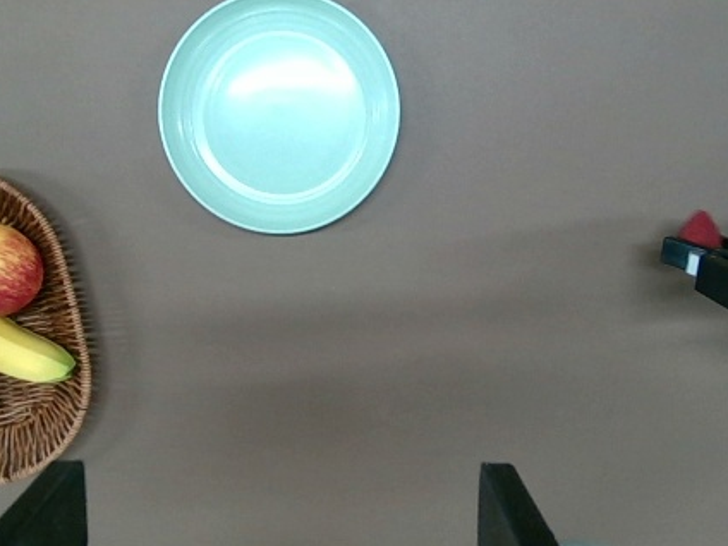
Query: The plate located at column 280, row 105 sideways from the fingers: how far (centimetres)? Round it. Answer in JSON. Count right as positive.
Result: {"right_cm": -3}
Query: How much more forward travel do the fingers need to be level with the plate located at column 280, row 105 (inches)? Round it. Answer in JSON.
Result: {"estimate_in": 16}
